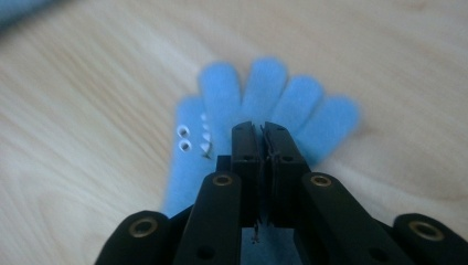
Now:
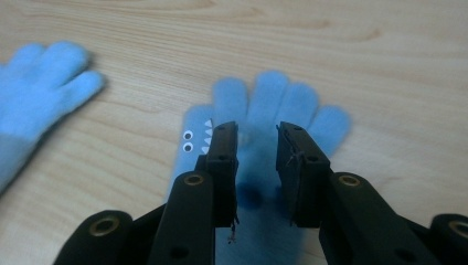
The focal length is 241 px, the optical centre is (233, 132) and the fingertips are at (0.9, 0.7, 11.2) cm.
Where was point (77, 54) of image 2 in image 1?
out of view
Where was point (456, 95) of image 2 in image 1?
[466, 86]
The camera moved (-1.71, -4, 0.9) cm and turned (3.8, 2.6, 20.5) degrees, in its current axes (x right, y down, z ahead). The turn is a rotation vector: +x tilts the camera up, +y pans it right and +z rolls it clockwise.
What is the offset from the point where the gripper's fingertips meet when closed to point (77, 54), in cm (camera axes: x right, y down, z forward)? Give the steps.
Same point in image 1: out of view, so can't triangulate
Estimated depth ~ 15.0 cm
Right of the camera = (x - centre x) * depth / focal length = (77 - 233) * 15.0 / 241 = -9.7 cm
Down from the camera = (y - centre y) * depth / focal length = (54 - 132) * 15.0 / 241 = -4.9 cm
Offset = (right, down, depth) - fingertips = (-9.7, -4.9, 15.0) - (0.9, 0.7, 11.2) = (-10.6, -5.6, 3.8) cm
Would the fingertips close on that exact spot? no
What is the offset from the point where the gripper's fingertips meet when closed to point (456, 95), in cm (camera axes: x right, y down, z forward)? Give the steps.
Same point in image 1: (466, 86)
Lens distortion: small
With the camera's turn undone = (466, 86) rotated by (-3.8, -2.6, -20.5) degrees = (416, 32)
Shift in y = 32 - 95 = -63 px
Pixels from centre = 32 - 132 = -100 px
Depth = (focal length * move down - pixels from centre * move ahead) / shift = (241 * (-4) - (-100) * 0.9) / (-63) = (-964 - (-90)) / (-63) = -874 / (-63) = 13.9 cm
Right of the camera = (x - centre x) * depth / focal length = (456 - 233) * 13.9 / 241 = 12.9 cm
Down from the camera = (y - centre y) * depth / focal length = (95 - 132) * 13.9 / 241 = -2.1 cm
Offset = (right, down, depth) - fingertips = (12.9, -2.1, 13.9) - (0.9, 0.7, 11.2) = (12.0, -2.8, 2.7) cm
Would the fingertips close on that exact spot? no
